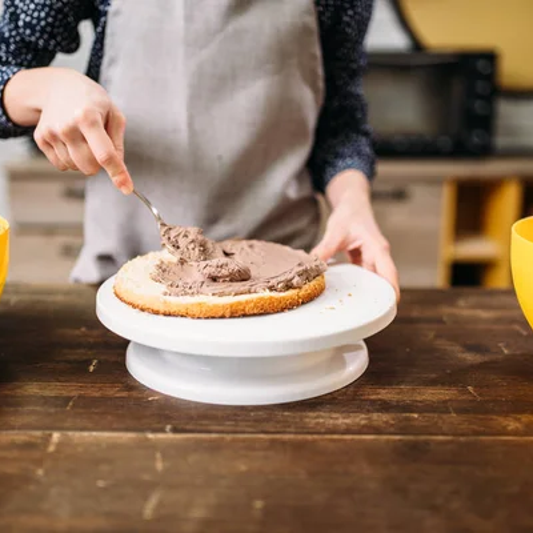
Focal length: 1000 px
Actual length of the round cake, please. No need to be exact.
21 centimetres
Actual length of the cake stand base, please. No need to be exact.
21 centimetres
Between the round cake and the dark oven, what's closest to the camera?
the round cake
